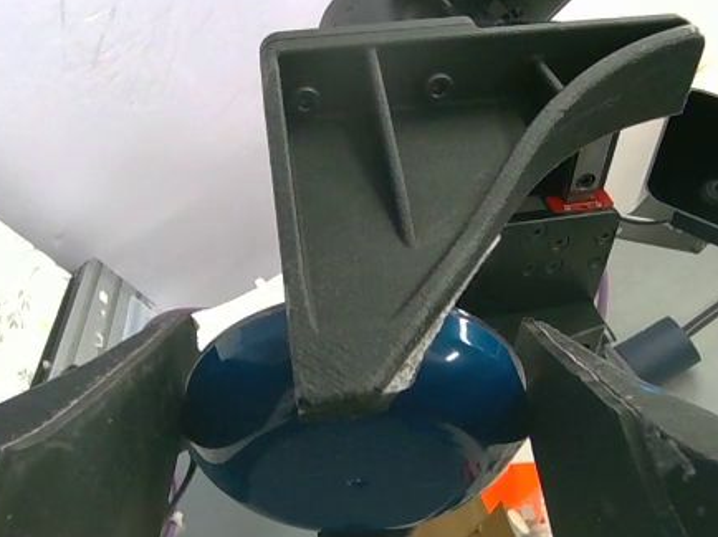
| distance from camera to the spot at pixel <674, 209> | 0.209 metres |
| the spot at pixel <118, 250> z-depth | 0.750 metres |
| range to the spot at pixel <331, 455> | 0.122 metres |
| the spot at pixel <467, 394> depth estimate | 0.118 metres |
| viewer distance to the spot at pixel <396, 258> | 0.116 metres |
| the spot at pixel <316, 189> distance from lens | 0.127 metres |
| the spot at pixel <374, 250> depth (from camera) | 0.117 metres |
